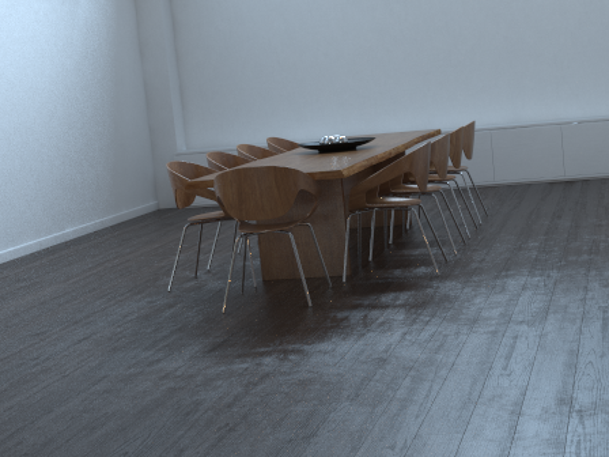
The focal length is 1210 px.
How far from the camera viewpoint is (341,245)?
7890 mm

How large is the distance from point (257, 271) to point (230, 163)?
101 cm

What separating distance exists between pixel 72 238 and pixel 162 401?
264 inches

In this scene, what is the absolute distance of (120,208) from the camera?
12.8 metres

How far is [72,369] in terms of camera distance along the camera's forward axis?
6.00 meters

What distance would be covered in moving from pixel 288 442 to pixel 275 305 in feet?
9.02

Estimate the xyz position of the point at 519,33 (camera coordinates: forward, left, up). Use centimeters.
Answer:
(1277, -231, 209)

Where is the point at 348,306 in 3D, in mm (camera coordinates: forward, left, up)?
(6840, -252, -443)

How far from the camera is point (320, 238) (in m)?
7.92

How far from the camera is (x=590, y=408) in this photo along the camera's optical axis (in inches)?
173

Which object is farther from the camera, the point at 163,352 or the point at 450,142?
the point at 450,142

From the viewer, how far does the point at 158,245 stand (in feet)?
34.4

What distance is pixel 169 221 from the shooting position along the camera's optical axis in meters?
12.4

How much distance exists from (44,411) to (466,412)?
1.86m

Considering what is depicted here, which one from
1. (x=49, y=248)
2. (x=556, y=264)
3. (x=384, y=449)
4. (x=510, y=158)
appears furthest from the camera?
(x=510, y=158)

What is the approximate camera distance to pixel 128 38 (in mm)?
13263

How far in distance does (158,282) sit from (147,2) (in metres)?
5.81

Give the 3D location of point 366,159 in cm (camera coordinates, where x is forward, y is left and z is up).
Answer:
(780, -40, 44)

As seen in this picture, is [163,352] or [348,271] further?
[348,271]

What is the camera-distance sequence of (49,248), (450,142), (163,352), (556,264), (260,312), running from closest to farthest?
(163,352)
(260,312)
(556,264)
(450,142)
(49,248)

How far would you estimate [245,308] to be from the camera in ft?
23.4

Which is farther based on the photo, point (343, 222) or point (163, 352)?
point (343, 222)

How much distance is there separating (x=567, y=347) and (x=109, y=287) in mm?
3993
